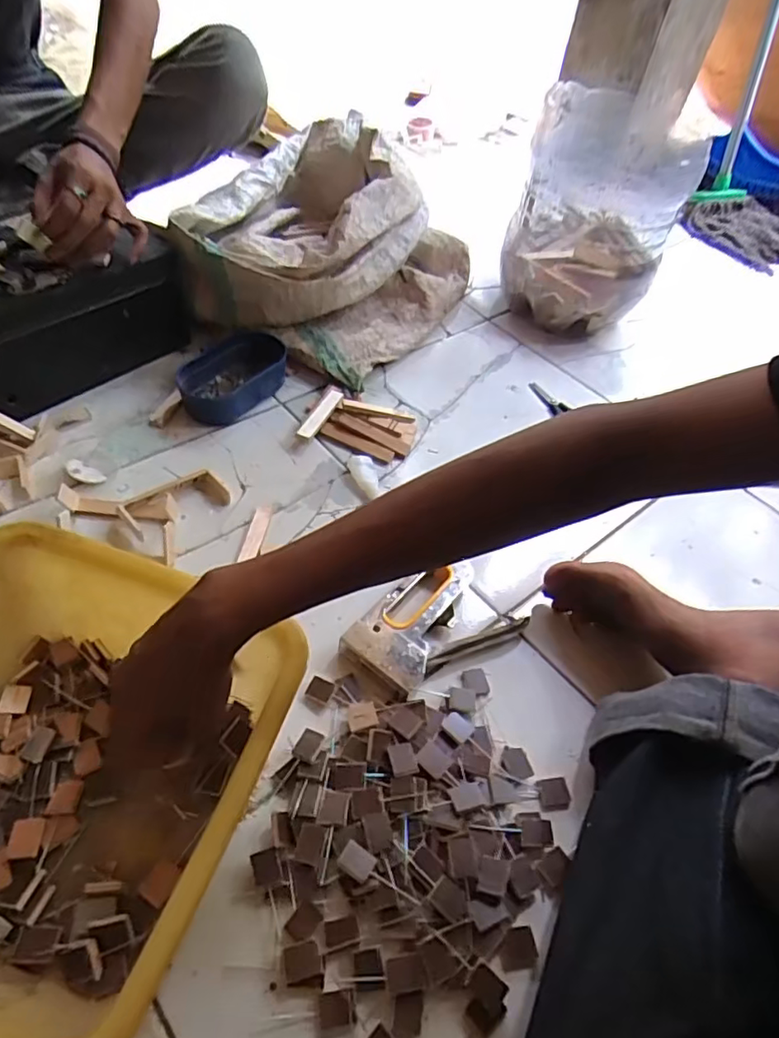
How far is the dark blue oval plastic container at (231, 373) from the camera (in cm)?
75.8
